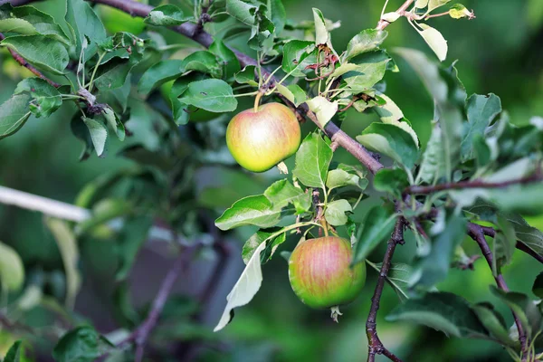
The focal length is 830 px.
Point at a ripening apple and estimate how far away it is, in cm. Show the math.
Pixel: (325, 272)
Opposite edges: (292, 252), (359, 293)
Apparent size = √((359 − 292)² + (293 − 252)²) = 79 px
True size ≈ 6.3 cm
Distance from the camera = focal length × true size / apparent size = 830 × 6.3 / 79 = 66.2 cm
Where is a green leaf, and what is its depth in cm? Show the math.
Pixel: (442, 102)
Opposite edges: (420, 52), (450, 180)
Apparent size = √((450 − 420)² + (180 − 52)²) = 131 px
True size ≈ 8.9 cm
Distance from the camera = focal length × true size / apparent size = 830 × 8.9 / 131 = 56.4 cm
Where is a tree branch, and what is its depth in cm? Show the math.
Pixel: (499, 279)
Opposite edges: (471, 223), (526, 358)
Apparent size = √((526 − 471)² + (358 − 223)²) = 146 px
True size ≈ 11.2 cm
Distance from the camera = focal length × true size / apparent size = 830 × 11.2 / 146 = 63.7 cm
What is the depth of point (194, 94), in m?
0.695
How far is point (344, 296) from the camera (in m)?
0.665
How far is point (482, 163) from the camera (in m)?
0.567
